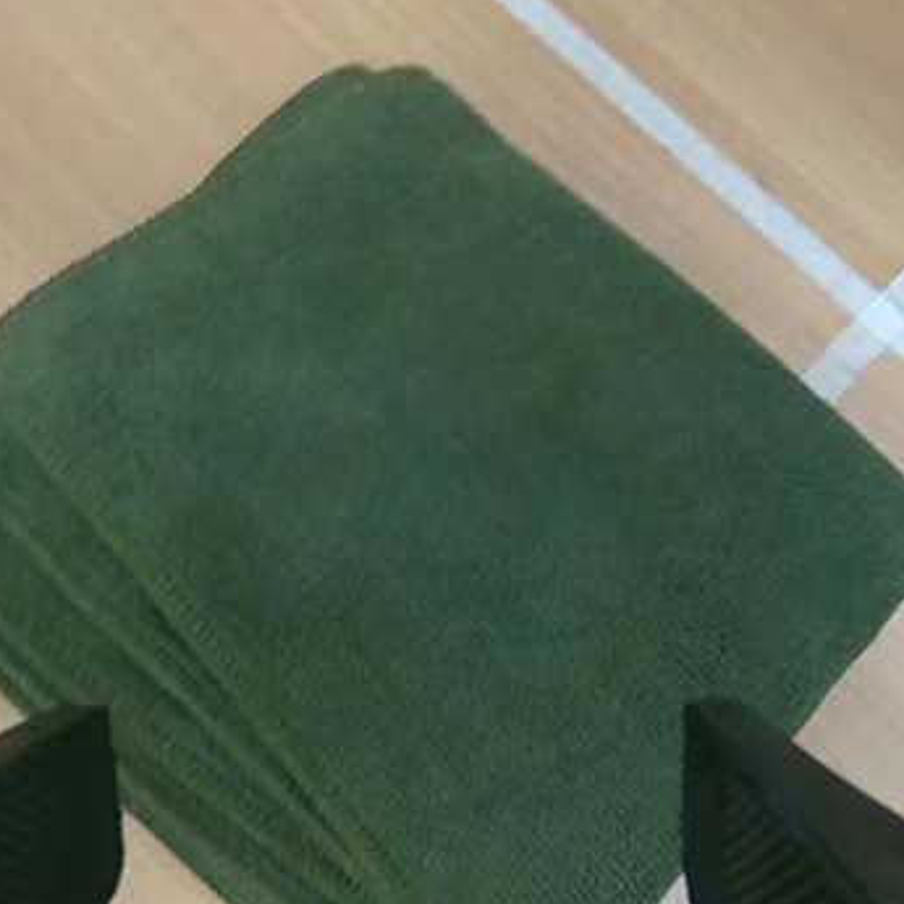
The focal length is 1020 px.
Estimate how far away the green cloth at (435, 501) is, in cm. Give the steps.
Actual span ~ 17.9 cm
Edge pixels: (147, 824), (652, 259)
Apparent span = sqrt((652 - 147)**2 + (824 - 259)**2) = 758 px
Depth = focal length * actual span / apparent span = 1020 * 17.9 / 758 = 24.1 cm
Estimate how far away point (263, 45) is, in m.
0.298
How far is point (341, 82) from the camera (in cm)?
27.2
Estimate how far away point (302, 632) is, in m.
0.223
